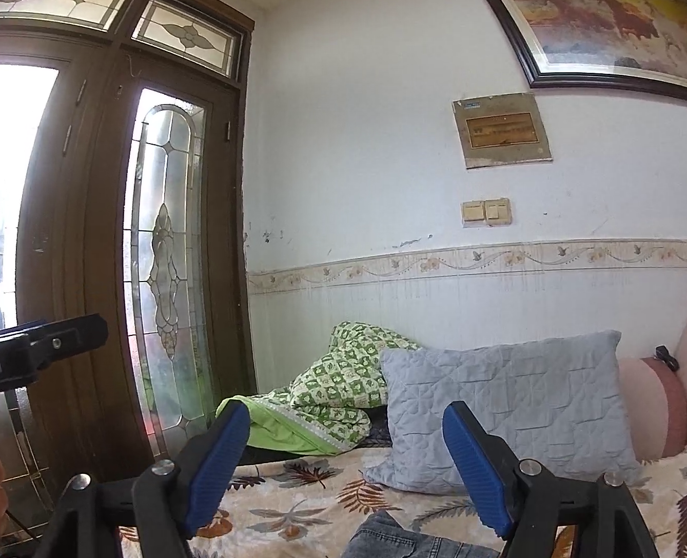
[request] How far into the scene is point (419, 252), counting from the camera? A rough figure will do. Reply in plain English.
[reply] I'd estimate 1107 mm.
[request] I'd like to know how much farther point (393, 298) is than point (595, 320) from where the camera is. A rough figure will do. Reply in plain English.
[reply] The gap is 373 mm.
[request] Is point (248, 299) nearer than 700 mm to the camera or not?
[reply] no
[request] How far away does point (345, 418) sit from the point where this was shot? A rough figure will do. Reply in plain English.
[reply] Maybe 802 mm.
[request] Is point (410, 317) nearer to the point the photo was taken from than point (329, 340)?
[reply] yes
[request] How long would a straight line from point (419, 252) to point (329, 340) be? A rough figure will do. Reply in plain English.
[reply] Roughly 518 mm in a straight line.
